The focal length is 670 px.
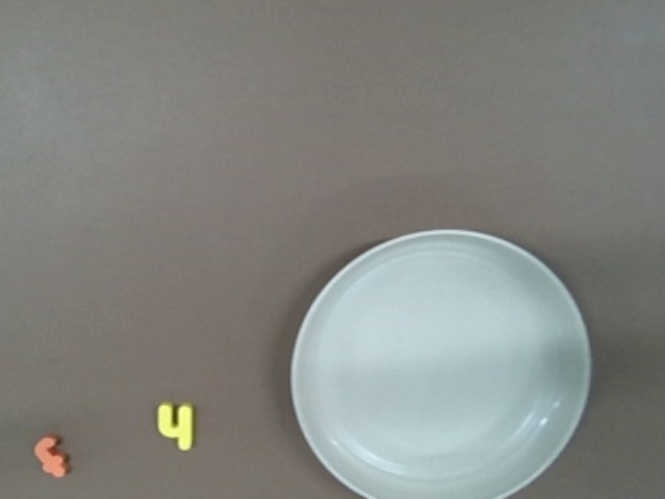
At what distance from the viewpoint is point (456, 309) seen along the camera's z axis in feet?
1.524

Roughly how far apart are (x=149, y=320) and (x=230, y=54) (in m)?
0.188

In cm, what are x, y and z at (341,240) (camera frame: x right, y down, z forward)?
(0.5, -0.5, 45.8)

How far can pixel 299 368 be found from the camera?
1.460 ft

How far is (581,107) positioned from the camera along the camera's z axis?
17.91 inches

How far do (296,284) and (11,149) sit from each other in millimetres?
214

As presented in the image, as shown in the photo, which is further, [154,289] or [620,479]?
[620,479]

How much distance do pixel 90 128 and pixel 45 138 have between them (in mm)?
32

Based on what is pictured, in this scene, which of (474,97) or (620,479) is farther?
(620,479)

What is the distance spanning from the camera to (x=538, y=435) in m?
0.471

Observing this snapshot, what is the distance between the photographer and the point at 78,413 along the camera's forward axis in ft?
1.524

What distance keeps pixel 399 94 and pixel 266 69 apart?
3.47 inches

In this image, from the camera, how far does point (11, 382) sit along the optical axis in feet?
1.506

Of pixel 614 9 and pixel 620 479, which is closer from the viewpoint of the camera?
pixel 614 9

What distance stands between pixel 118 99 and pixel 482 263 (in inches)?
10.48

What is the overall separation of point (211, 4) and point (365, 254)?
189 mm

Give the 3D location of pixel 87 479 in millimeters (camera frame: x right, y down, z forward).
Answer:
(-181, 170, 472)

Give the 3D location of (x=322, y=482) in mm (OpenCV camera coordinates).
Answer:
(-8, 171, 480)

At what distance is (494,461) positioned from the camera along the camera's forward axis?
0.476 meters

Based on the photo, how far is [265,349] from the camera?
0.465m

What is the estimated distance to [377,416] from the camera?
471mm
